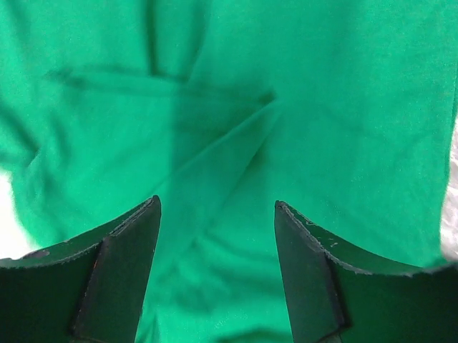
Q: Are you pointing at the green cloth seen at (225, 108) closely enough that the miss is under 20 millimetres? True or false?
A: true
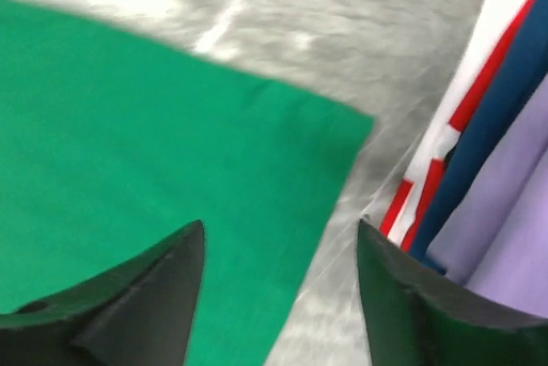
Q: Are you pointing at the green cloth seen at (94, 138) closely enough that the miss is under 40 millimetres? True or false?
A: false
